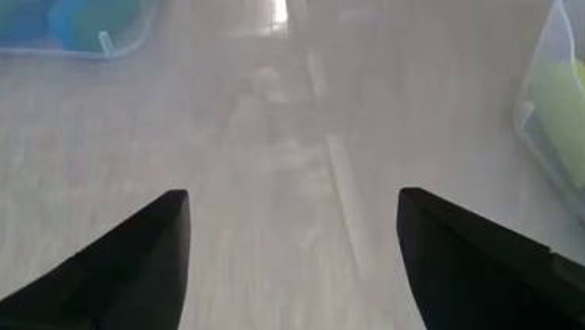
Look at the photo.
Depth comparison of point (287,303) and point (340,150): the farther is point (340,150).
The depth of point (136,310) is 0.071 metres.
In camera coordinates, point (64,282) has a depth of 0.065 metres.
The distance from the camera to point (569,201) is 0.260 metres.
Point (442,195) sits 0.270 metres from the camera.
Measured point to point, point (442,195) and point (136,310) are 0.221 metres apart.
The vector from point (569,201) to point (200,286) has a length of 0.179 metres.
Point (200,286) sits 0.241 metres from the camera.
